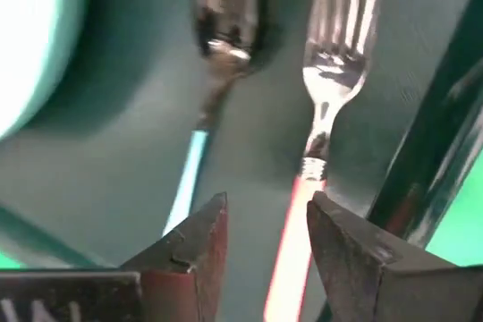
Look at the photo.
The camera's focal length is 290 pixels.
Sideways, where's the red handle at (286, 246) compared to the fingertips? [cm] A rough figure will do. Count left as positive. -1
